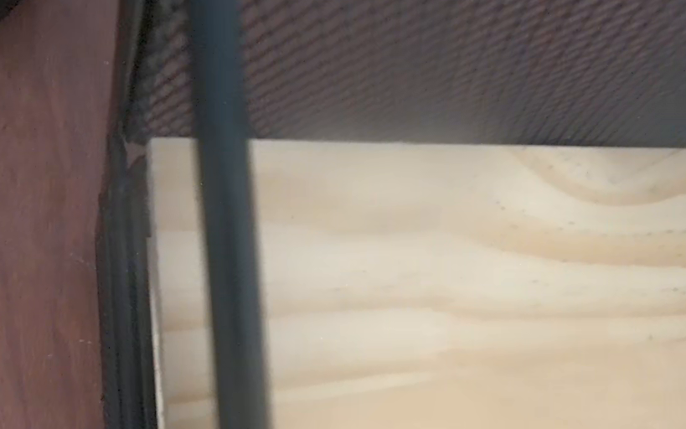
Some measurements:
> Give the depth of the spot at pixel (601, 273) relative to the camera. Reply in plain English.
Somewhere near 17.4 cm.
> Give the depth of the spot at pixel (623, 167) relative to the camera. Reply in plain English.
Somewhere near 18.4 cm.
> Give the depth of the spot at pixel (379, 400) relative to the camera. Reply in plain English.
Somewhere near 14.1 cm.
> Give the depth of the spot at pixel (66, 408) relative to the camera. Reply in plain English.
Somewhere near 25.3 cm.
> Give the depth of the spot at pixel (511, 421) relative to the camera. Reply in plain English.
Somewhere near 15.3 cm.
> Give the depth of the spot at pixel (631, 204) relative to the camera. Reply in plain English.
Somewhere near 18.3 cm.
